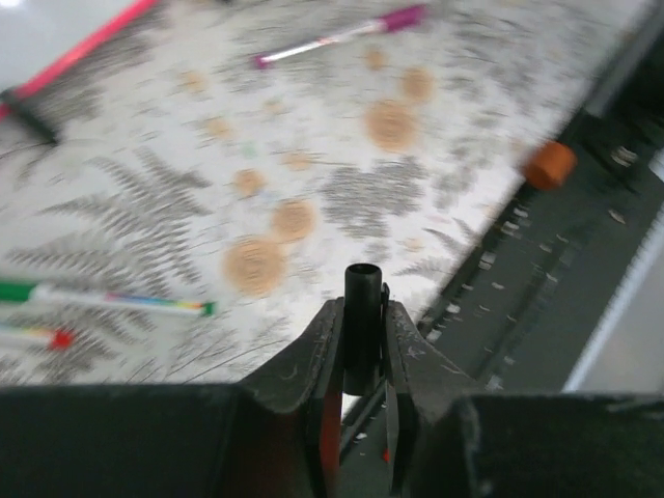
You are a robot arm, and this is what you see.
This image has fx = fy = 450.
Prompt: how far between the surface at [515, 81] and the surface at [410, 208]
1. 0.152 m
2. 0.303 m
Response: 1. 0.152 m

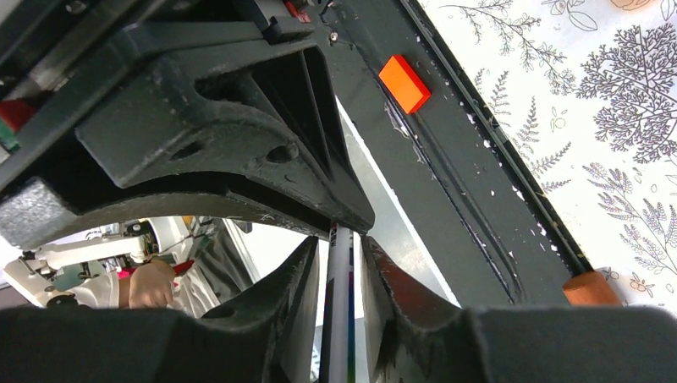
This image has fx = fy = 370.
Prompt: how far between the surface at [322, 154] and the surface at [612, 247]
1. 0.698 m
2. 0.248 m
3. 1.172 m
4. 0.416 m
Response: 2. 0.248 m

